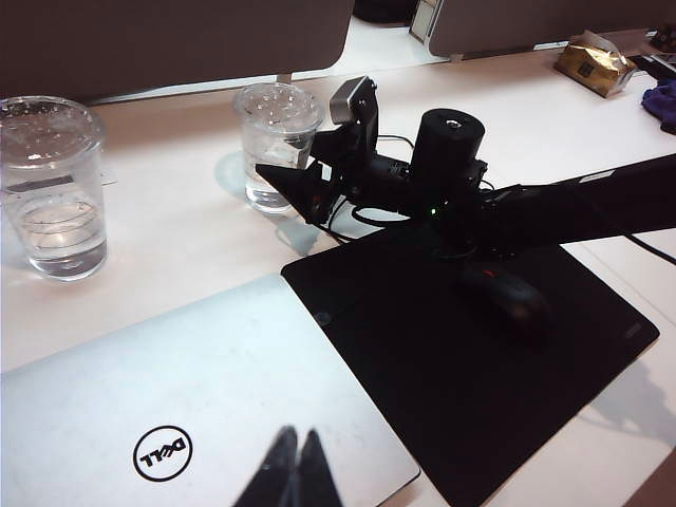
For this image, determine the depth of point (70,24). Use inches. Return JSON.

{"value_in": 21.3}

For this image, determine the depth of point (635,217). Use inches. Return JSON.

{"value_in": 15.2}

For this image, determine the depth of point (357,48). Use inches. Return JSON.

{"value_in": 36.9}

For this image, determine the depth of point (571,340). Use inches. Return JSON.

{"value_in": 20.8}

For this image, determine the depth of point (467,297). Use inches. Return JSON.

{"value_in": 21.2}

